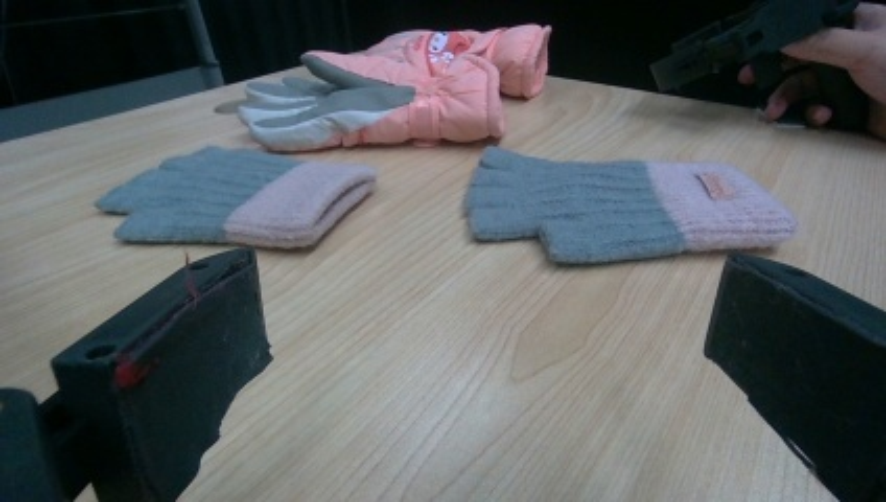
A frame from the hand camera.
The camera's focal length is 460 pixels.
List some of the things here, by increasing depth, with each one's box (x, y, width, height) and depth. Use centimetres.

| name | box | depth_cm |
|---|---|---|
| gray and pink knit glove | [466, 146, 330, 118] | 23.6 |
| gray and pink knit glove | [96, 146, 280, 103] | 26.5 |

